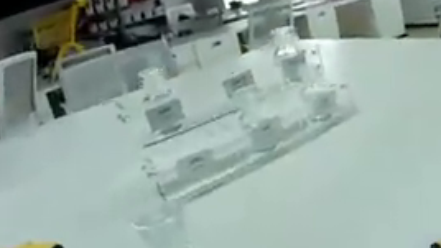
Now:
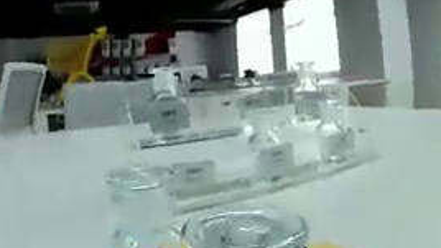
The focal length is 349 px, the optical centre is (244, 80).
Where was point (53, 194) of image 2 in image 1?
[78, 196]
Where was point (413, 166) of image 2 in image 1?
[394, 119]
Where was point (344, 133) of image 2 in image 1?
[326, 94]
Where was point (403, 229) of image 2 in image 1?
[380, 196]
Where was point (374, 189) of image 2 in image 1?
[357, 151]
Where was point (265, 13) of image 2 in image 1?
out of view
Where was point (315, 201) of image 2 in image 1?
[307, 163]
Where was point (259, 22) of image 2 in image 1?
out of view
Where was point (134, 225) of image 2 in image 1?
out of view
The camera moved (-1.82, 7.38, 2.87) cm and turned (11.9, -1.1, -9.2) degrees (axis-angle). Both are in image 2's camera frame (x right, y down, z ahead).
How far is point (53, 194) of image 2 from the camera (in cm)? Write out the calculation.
Match in image 1: (78, 196)
Lens distortion: too large to triangulate
Estimated depth ~ 40.1 cm
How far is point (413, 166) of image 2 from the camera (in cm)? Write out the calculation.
Match in image 1: (394, 119)
Lens distortion: too large to triangulate
Estimated depth ~ 43.1 cm
